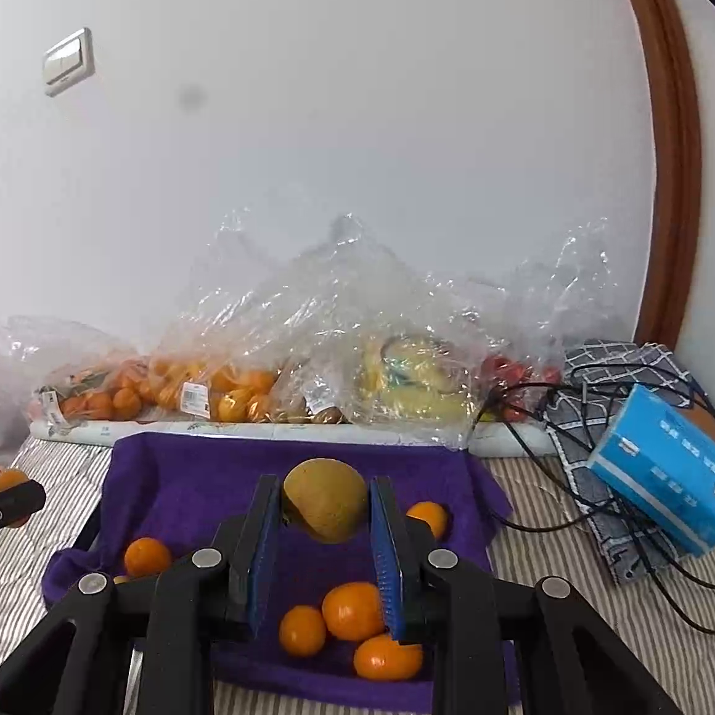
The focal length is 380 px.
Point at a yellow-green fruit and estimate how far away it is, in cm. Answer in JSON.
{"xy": [325, 497], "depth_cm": 10.9}
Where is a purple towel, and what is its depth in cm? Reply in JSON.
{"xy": [171, 489], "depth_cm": 35.8}
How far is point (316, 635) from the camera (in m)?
0.208
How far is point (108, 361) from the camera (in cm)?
46.9
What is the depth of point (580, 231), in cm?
32.4
